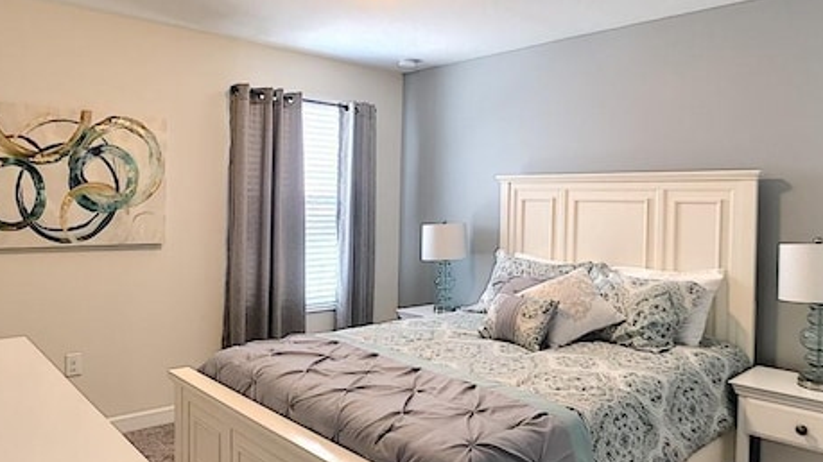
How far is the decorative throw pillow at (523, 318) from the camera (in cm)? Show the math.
Edge pixels: (488, 310), (549, 327)
Actual size ~ 30.1 cm
Size in the image = sqrt((549 - 488)**2 + (327 - 310)**2) = 63 px
Focal length ~ 620 px
Depth = focal length * actual size / size in the image = 620 * 30.1 / 63 = 296.2 cm
